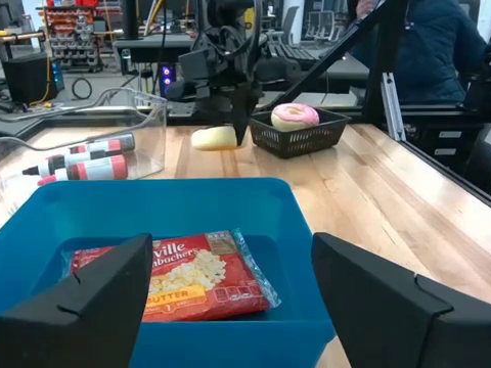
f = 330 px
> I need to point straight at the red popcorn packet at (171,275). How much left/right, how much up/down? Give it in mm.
39 millimeters to the left, 115 millimeters down
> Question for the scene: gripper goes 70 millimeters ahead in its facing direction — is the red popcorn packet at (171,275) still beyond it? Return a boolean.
true
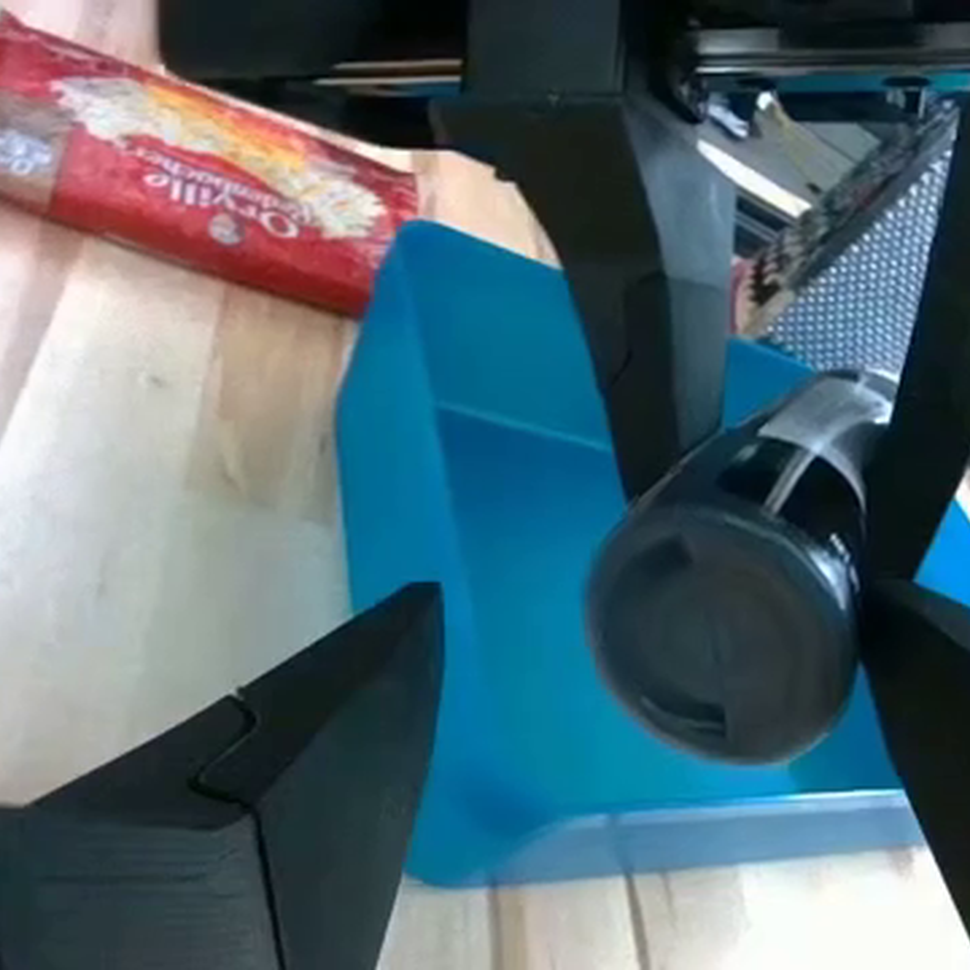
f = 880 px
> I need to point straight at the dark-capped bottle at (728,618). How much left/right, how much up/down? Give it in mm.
5 millimeters to the right, 5 millimeters up
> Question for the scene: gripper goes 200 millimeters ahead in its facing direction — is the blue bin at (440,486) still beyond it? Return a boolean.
false
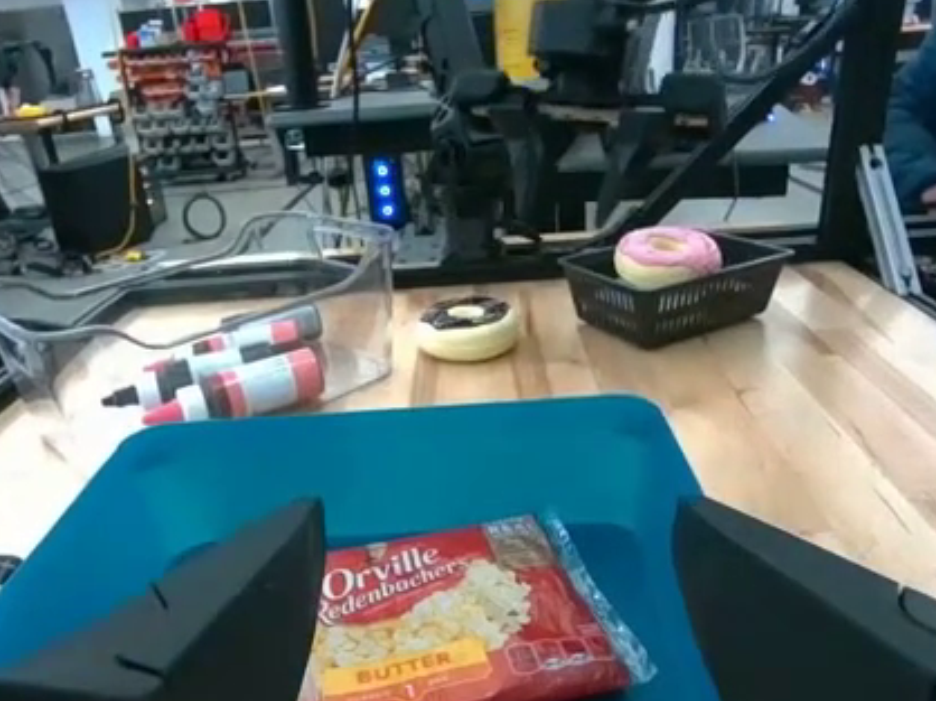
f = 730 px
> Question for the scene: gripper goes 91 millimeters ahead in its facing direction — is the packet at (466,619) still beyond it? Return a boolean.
true
